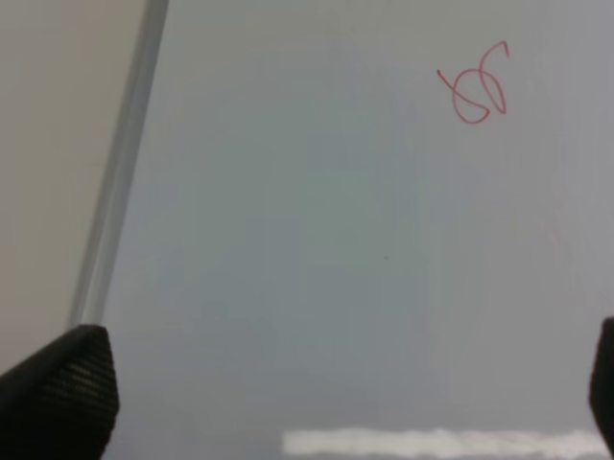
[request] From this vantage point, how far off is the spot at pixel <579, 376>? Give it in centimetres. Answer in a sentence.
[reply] The spot at pixel <579, 376> lies at roughly 35.6 cm from the camera.
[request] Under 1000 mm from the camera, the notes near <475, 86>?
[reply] yes
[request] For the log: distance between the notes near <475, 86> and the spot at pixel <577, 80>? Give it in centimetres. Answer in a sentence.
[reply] As the crow flies, the notes near <475, 86> to the spot at pixel <577, 80> is 7.9 cm.
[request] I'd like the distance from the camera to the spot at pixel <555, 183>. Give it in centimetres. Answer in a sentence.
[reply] Looking through the camera, the spot at pixel <555, 183> is about 42.3 cm away.
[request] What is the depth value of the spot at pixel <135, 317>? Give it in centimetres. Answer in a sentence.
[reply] Relative to the camera, the spot at pixel <135, 317> sits at a depth of 37.3 cm.
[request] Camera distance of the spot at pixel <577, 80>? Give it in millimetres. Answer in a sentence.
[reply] The spot at pixel <577, 80> sits 458 mm from the camera.
